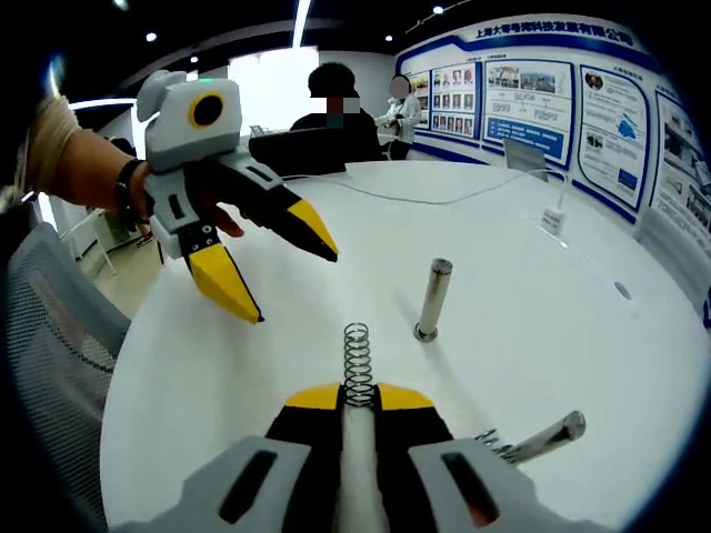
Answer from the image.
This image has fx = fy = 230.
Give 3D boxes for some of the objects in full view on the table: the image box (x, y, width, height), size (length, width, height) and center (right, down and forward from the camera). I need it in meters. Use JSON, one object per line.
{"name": "silver metal cylinder", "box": [414, 258, 38, 84], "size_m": [0.011, 0.011, 0.058], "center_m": [0.046, 0.023, 0.132]}

